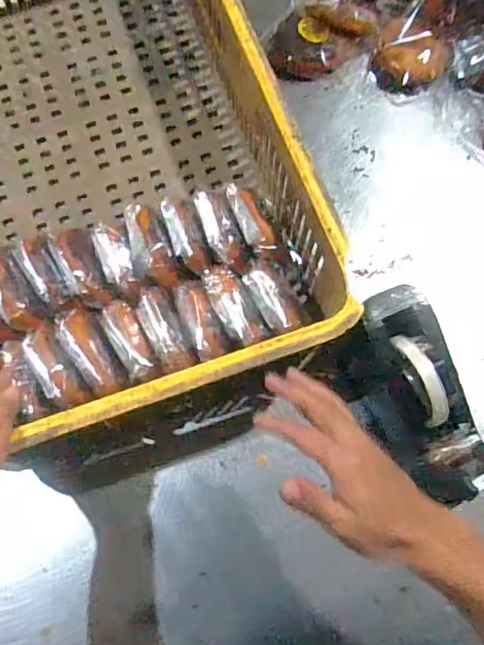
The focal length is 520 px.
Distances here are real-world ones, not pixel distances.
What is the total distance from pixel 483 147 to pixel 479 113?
0.159 feet

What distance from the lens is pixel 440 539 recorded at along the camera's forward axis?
0.346 metres

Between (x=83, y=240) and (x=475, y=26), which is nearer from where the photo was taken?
(x=83, y=240)

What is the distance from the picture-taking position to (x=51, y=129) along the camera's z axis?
0.659 m

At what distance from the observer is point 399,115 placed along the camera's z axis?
656 mm

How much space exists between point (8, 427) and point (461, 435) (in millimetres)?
396

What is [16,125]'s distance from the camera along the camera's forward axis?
0.661 meters

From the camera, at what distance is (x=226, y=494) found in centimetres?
54.3

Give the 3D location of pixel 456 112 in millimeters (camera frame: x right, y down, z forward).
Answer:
(264, -259, 656)

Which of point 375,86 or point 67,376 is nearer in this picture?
point 67,376

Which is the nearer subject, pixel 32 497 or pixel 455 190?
pixel 32 497

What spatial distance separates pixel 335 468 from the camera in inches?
13.39

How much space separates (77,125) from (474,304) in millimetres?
527

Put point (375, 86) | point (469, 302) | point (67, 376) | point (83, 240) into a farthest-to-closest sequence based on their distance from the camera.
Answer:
point (375, 86) > point (469, 302) > point (83, 240) > point (67, 376)

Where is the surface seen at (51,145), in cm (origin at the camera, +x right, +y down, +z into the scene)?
(-23.8, -22.0, 65.2)

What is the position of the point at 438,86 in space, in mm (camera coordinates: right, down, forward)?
(241, -291, 656)

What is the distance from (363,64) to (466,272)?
0.298 m

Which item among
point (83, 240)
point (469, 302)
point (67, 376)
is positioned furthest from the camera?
point (469, 302)

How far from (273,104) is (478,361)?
13.66 inches

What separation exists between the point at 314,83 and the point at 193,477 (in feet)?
1.658

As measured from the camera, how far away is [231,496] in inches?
21.36

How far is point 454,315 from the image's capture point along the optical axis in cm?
59.0

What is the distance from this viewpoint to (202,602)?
51.1cm
